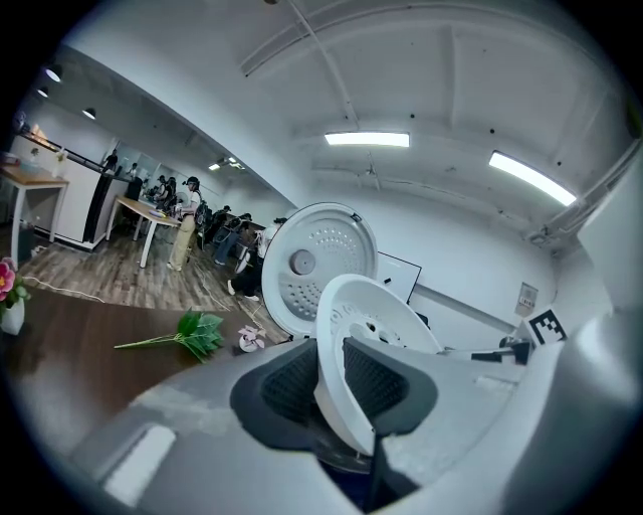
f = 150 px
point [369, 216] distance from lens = 289 centimetres
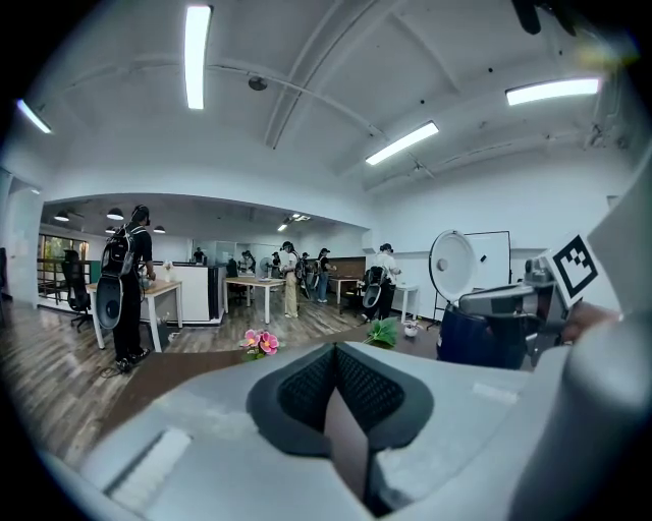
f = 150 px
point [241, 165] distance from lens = 223 centimetres
